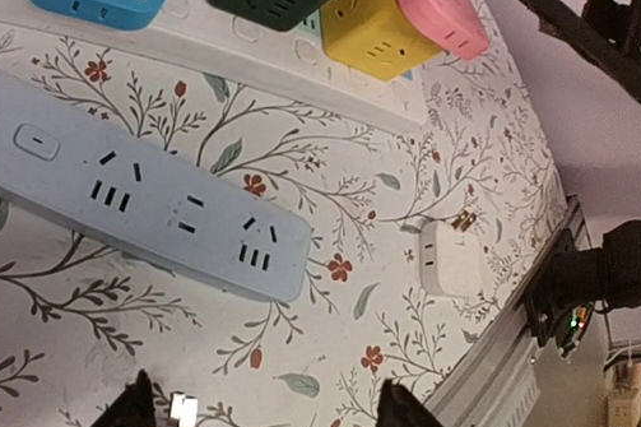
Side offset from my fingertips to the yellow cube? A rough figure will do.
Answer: 58 millimetres right
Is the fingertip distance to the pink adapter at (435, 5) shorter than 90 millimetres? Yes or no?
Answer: no
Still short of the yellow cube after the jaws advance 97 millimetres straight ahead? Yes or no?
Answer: yes
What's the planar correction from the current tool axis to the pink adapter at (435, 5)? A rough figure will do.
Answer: 83 millimetres right and 85 millimetres up
